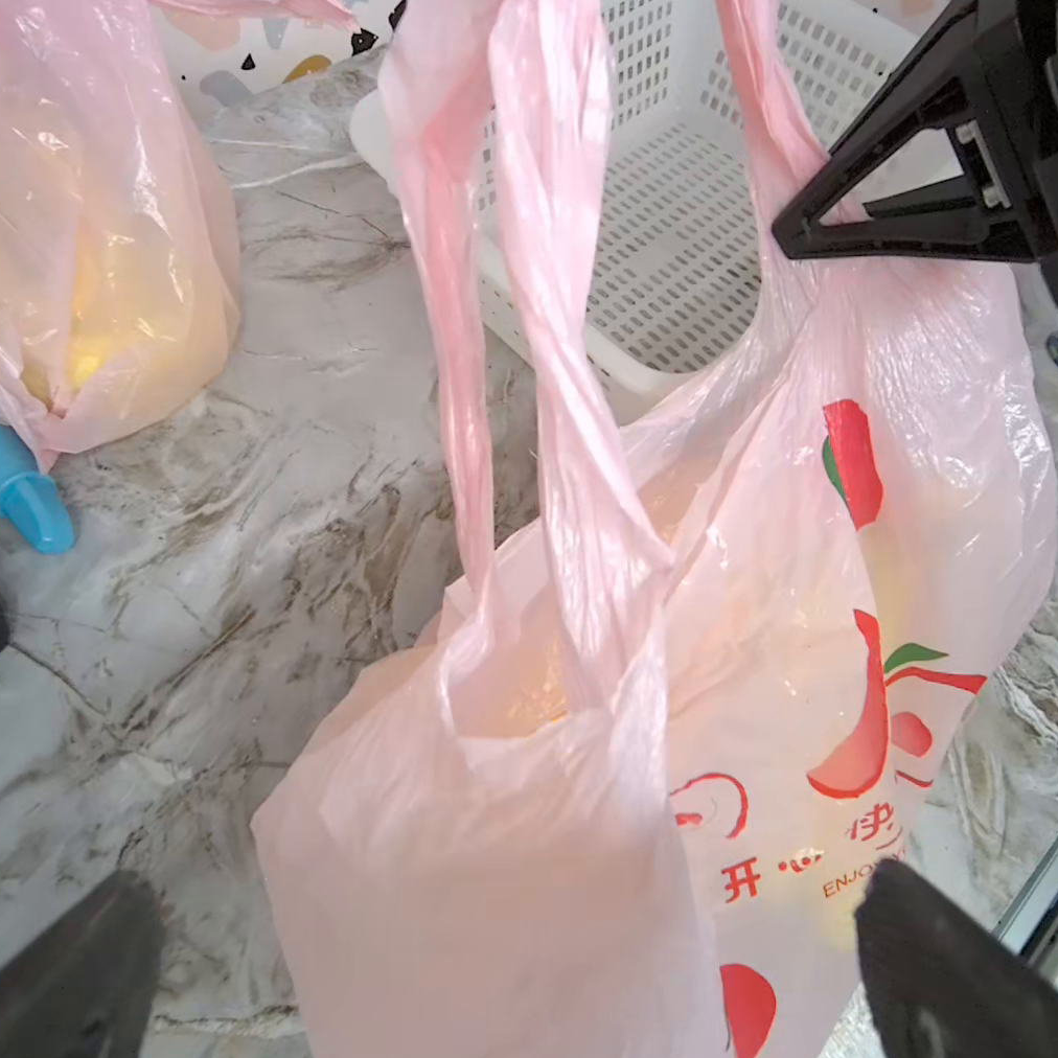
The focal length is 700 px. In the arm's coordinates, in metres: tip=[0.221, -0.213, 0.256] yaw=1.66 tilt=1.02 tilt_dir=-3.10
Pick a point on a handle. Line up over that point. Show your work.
Handle: at (502, 35)
Going straight down, the gripper lands at: (465, 945)
Error right in the image ≈ -0.004 m
Error up in the image ≈ 0.136 m
Image right, in the arm's axes = (cos(yaw), sin(yaw)) = (cos(1.66), sin(1.66)) = (-0.089, 0.996)
Image up, in the arm's axes = (-sin(yaw), cos(yaw)) = (-0.996, -0.089)
Move = error right × image right + error up × image up = -0.004 × (-0.089, 0.996) + 0.136 × (-0.996, -0.089) = (-0.135, -0.016) m
Goal = tip + move = (0.221, -0.213) + (-0.135, -0.016) = (0.086, -0.229) m
Distance to move = √((-0.135)² + (-0.016)²) = 0.136 m
Lined up before the move (within 0.02 m)? 0.136 ≥ 0.02, so no
